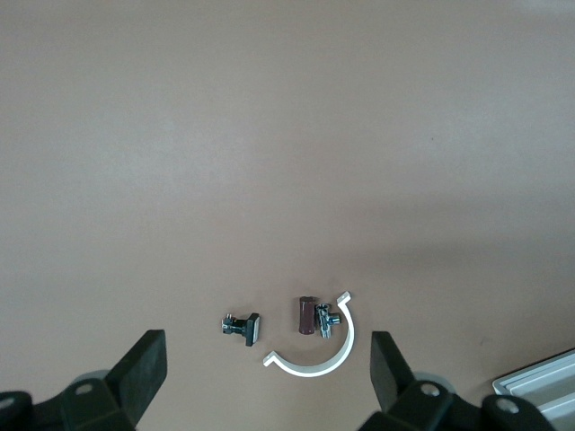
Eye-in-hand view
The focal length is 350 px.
What's the z-distance of pixel (154,335) from the camera? Tell me briefly.

About 5.9 inches.

Checking: how far is pixel (353,193) from my camera right now? Tell me briefly.

Estimated at 24.0 inches.

Pixel (353,193) from pixel (219,48), distance? Tell me briefly.

~13.1 inches

What distance separates pixel (143,167) from the camera? Tell me briefly.

About 23.8 inches from the camera.

How far into the scene is pixel (544,153), counting from the camera? Tell me briefly.

Approximately 23.6 inches.

In this picture, how far from the camera is pixel (340,137)? Tell me briefly.

Close to 23.5 inches.

